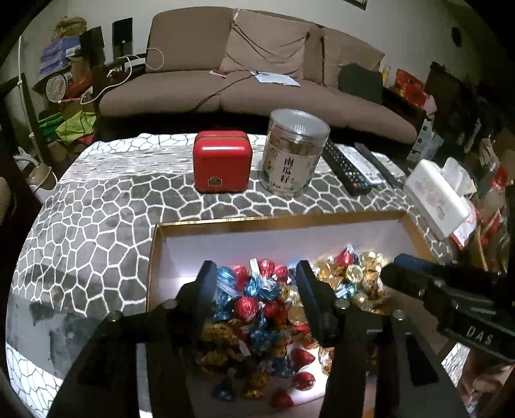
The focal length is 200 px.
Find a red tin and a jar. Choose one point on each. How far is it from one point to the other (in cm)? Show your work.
Red tin: at (222, 165), depth ≈ 23.4 cm
Jar: at (292, 152), depth ≈ 22.7 cm
Gap across the image ≈ 8.6 cm
Depth gap = 23.4 - 22.7 = 0.7 cm
Total distance = √(gap across the image² + depth gap²) = √(8.6² + 0.7²) = 8.6 cm
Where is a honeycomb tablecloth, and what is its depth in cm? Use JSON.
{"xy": [96, 225], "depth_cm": 20.4}
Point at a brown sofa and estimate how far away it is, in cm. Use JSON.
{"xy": [279, 98], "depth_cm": 69.6}
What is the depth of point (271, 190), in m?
0.280
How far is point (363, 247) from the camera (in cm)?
20.3
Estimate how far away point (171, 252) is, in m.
0.145
